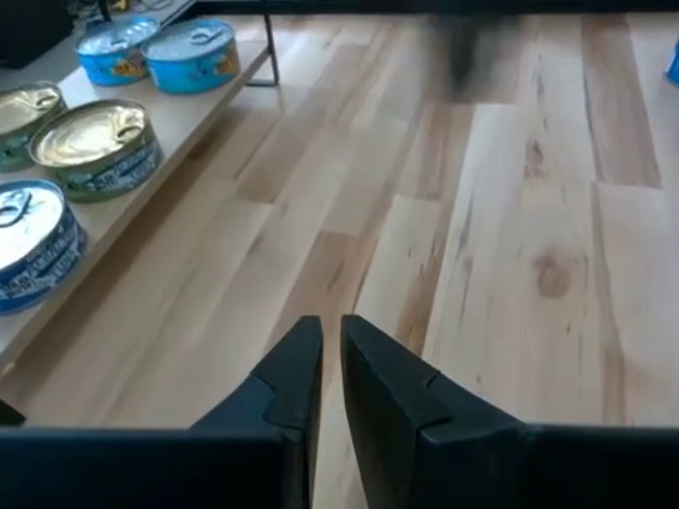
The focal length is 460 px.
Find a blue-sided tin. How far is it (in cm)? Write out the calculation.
Pixel: (191, 54)
Endpoints: (149, 65), (236, 48)
Size in the image = √((236 - 149)² + (65 - 48)²) = 89 px
Physical size ≈ 7.9 cm
Depth = focal length · physical size / size in the image = 460 · 7.9 / 89 = 40.8 cm
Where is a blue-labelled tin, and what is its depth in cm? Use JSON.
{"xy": [2, 248], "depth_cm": 25.2}
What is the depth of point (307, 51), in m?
0.54
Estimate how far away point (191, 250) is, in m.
0.34
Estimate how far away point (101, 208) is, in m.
0.31
